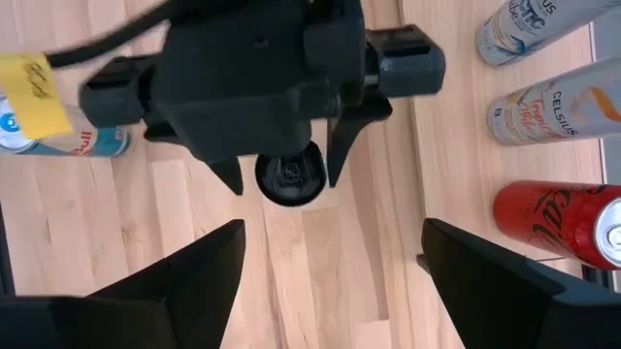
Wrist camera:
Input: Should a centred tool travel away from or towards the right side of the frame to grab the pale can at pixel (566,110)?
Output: towards
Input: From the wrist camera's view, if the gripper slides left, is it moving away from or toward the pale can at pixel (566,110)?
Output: away from
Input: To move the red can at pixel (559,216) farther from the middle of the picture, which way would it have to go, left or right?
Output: right
